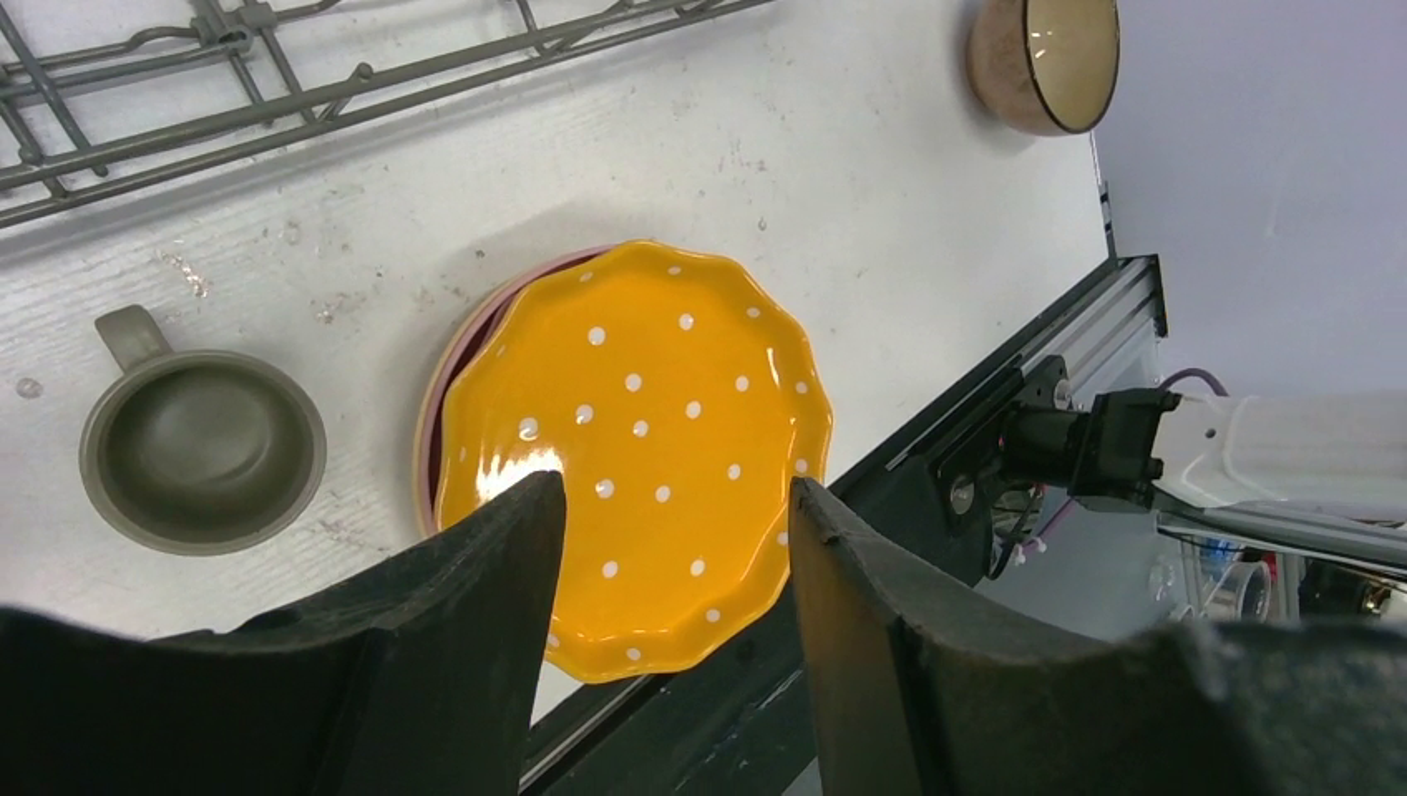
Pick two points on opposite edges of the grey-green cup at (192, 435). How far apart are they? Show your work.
Actual span ~ 6.5 cm
Edges: (144, 544), (230, 352)
Span in the image = sqrt((230 - 144)**2 + (544 - 352)**2) = 210 px
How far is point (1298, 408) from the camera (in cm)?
39.3
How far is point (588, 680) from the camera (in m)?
0.312
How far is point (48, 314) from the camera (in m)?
0.242
